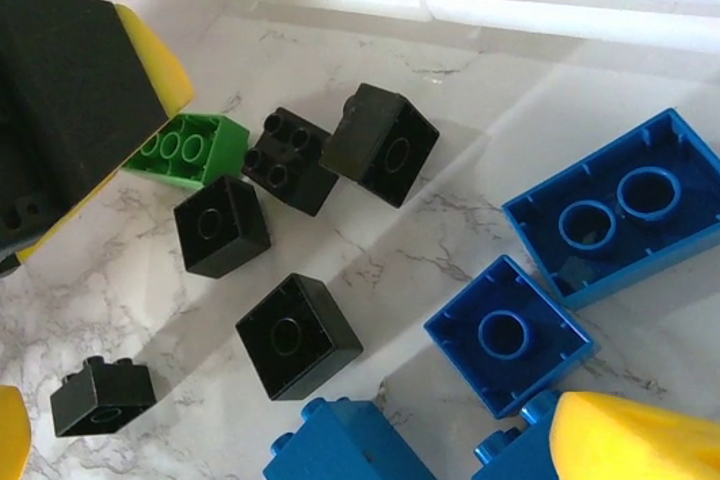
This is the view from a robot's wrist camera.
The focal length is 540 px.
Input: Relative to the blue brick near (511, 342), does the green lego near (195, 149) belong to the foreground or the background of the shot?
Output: the background
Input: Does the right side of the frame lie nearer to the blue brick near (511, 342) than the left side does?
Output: yes
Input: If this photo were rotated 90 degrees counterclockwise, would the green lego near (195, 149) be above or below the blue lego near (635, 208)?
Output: below
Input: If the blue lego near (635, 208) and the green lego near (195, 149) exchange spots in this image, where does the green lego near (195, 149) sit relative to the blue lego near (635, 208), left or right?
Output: right
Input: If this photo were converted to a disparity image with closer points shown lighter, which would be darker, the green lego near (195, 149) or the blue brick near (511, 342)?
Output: the green lego
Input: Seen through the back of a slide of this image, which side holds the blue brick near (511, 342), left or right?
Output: left
